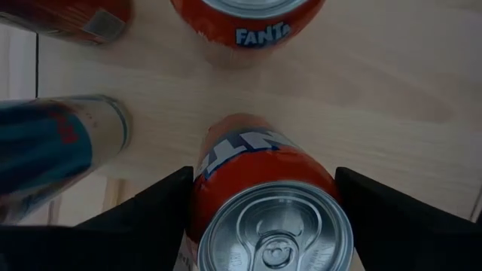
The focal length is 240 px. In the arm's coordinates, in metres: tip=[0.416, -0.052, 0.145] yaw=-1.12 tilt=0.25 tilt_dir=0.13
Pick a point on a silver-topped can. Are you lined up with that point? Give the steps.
Silver-topped can: pixel (280, 229)
Going straight down, the gripper lands at: (265, 180)
Error right in the image ≈ 0.000 m
Error up in the image ≈ -0.009 m
Image right, in the arm's axes = (cos(yaw), sin(yaw)) = (cos(-1.12), sin(-1.12)) = (0.436, -0.900)
Image up, in the arm's axes = (-sin(yaw), cos(yaw)) = (0.900, 0.436)
Move = error right × image right + error up × image up = 0.000 × (0.436, -0.900) + (-0.009) × (0.900, 0.436) = (-0.008, -0.004) m
Goal = tip + move = (0.416, -0.052) + (-0.008, -0.004) = (0.408, -0.056) m
Length of the move = √((-0.008)² + (-0.004)²) = 0.009 m
Lined up (within 0.02 m)? 0.009 < 0.02, so yes
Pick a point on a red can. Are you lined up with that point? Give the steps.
Red can: pixel (89, 22)
Going straight down, the gripper lands at: (265, 180)
Error right in the image ≈ -0.097 m
Error up in the image ≈ 0.084 m
Image right, in the arm's axes = (cos(yaw), sin(yaw)) = (cos(-1.12), sin(-1.12)) = (0.436, -0.900)
Image up, in the arm's axes = (-sin(yaw), cos(yaw)) = (0.900, 0.436)
Move = error right × image right + error up × image up = -0.097 × (0.436, -0.900) + 0.084 × (0.900, 0.436) = (0.033, 0.124) m
Goal = tip + move = (0.416, -0.052) + (0.033, 0.124) = (0.449, 0.072) m
Length of the move = √(0.033² + 0.124²) = 0.128 m
Lined up (within 0.02 m)? 0.128 ≥ 0.02, so no
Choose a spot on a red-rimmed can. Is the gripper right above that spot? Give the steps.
Red-rimmed can: pixel (265, 194)
Going straight down, the gripper lands at: (265, 180)
Error right in the image ≈ -0.005 m
Error up in the image ≈ 0.004 m
Image right, in the arm's axes = (cos(yaw), sin(yaw)) = (cos(-1.12), sin(-1.12)) = (0.436, -0.900)
Image up, in the arm's axes = (-sin(yaw), cos(yaw)) = (0.900, 0.436)
Move = error right × image right + error up × image up = -0.005 × (0.436, -0.900) + 0.004 × (0.900, 0.436) = (0.001, 0.006) m
Goal = tip + move = (0.416, -0.052) + (0.001, 0.006) = (0.417, -0.046) m
Length of the move = √(0.001² + 0.006²) = 0.006 m
Lined up (within 0.02 m)? 0.006 < 0.02, so yes
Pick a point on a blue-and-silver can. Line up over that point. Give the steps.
Blue-and-silver can: pixel (64, 132)
Going straight down, the gripper lands at: (265, 180)
Error right in the image ≈ -0.098 m
Error up in the image ≈ 0.021 m
Image right, in the arm's axes = (cos(yaw), sin(yaw)) = (cos(-1.12), sin(-1.12)) = (0.436, -0.900)
Image up, in the arm's axes = (-sin(yaw), cos(yaw)) = (0.900, 0.436)
Move = error right × image right + error up × image up = -0.098 × (0.436, -0.900) + 0.021 × (0.900, 0.436) = (-0.024, 0.097) m
Goal = tip + move = (0.416, -0.052) + (-0.024, 0.097) = (0.392, 0.045) m
Length of the move = √((-0.024)² + 0.097²) = 0.100 m
Lined up already (within 0.02 m)? 0.100 ≥ 0.02, so no
